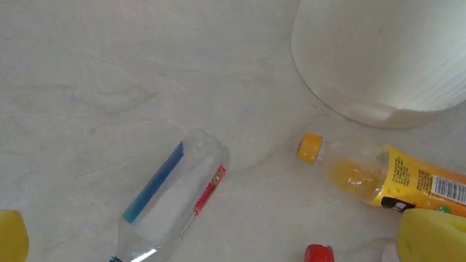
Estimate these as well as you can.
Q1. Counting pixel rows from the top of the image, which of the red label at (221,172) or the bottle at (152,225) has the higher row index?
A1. the bottle

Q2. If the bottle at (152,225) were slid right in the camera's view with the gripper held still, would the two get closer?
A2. yes

